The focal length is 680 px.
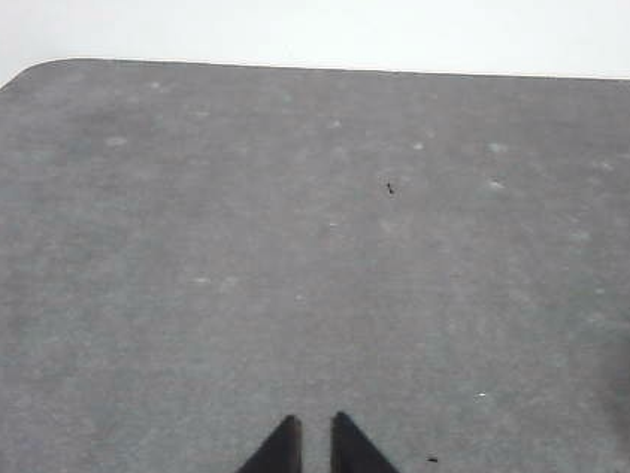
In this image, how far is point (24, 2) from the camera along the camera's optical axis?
2.265 feet

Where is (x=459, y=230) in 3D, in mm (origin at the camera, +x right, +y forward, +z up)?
(93, 437, 4)

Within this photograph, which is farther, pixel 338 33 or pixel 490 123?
pixel 338 33

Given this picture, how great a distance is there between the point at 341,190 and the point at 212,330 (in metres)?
0.178

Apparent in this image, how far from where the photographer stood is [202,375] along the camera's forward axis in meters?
0.309

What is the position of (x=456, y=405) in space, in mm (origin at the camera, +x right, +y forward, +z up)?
(62, 296, -75)

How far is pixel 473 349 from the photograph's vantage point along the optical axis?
0.331 meters

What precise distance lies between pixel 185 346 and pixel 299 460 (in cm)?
22.6

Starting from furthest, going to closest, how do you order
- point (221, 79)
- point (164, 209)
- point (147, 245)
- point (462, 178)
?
point (221, 79), point (462, 178), point (164, 209), point (147, 245)

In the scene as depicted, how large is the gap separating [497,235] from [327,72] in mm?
355

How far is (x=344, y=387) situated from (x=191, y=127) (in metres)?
0.338

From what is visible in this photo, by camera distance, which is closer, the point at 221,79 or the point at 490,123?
the point at 490,123

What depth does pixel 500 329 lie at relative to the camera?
346 millimetres

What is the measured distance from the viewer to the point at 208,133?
0.565 meters

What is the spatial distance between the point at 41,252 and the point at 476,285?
0.830 feet

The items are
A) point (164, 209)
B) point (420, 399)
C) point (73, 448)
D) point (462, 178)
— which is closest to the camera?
point (73, 448)

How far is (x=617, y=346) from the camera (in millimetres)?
336

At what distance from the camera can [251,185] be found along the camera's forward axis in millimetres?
483

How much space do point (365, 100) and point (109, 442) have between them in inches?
17.73

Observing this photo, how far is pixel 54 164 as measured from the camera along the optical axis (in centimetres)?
50.4

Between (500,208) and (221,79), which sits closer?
(500,208)

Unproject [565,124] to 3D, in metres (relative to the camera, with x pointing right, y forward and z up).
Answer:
(0.222, 0.609, 0.099)

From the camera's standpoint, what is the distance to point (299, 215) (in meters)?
0.446
